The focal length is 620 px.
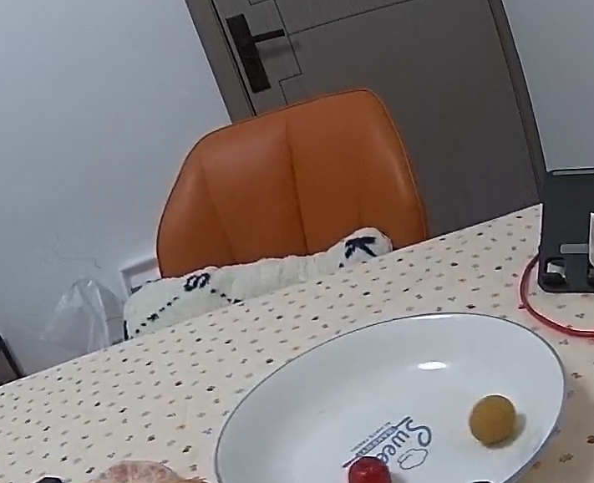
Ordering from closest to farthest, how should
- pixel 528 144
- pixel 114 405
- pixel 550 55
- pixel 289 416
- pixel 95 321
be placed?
1. pixel 289 416
2. pixel 114 405
3. pixel 550 55
4. pixel 95 321
5. pixel 528 144

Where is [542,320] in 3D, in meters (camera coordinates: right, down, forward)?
(0.179, 0.053, 0.428)

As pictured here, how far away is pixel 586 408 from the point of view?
12.91 inches

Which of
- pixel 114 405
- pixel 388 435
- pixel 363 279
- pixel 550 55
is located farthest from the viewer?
pixel 550 55

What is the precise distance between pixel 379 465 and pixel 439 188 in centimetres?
163.9

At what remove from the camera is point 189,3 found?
66.89 inches

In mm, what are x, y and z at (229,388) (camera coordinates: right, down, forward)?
(-55, 120, 498)

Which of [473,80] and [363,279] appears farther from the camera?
[473,80]

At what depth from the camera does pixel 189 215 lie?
1.02 metres

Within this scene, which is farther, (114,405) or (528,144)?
(528,144)

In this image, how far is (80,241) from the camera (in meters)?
1.89

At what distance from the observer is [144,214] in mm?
1880

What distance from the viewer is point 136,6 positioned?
1.71m

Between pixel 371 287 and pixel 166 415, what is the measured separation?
0.23m

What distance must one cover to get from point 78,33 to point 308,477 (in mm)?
1702

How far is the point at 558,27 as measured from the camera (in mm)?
1411

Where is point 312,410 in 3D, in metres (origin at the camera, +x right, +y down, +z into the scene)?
(0.011, 0.110, 0.399)

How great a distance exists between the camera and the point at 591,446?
0.30 meters

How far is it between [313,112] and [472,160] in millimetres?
1022

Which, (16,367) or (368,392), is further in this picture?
(16,367)

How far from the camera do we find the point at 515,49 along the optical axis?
174.7 centimetres

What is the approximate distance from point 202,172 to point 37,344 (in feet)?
4.18

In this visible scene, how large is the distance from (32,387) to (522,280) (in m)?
0.53
